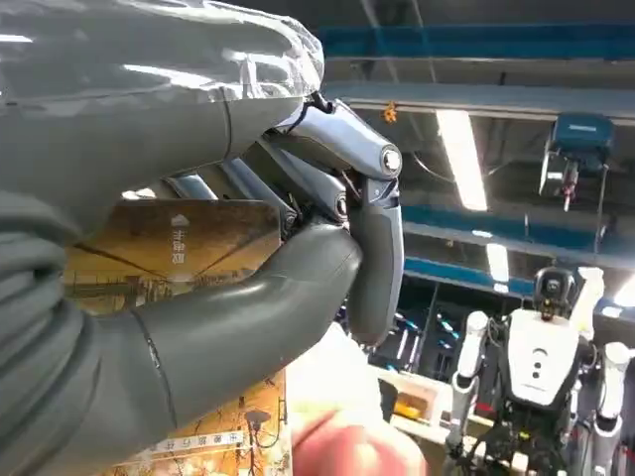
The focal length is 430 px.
Input: Can you tell how far pixel column 520, row 418 is from the camera?
Output: about 5.5 ft
Input: quick q: pixel column 577, row 304 under 7 ft from the cam?
Output: yes
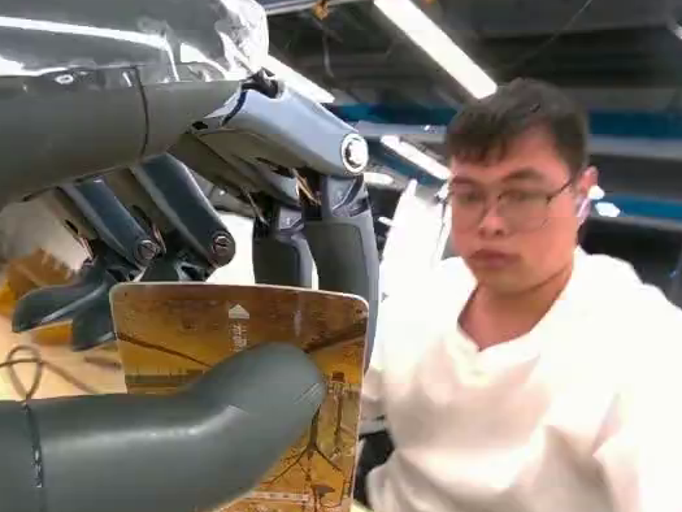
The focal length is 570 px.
Input: Can you tell how far pixel column 531, row 396 is from the camera?
Output: about 2.1 ft
Input: quick q: pixel column 577, row 348 under 1 ft from the cam?
Output: no
